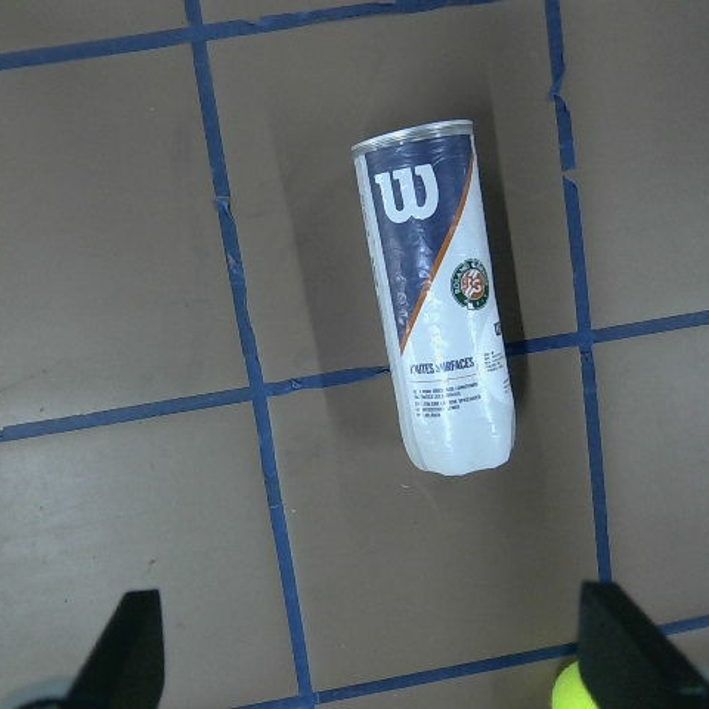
I'm wondering whether the tennis ball can is less wide than 110 millimeters.
yes
From the image, estimate how long the tennis ball can really is. Reply in plain English.
Approximately 213 millimeters.
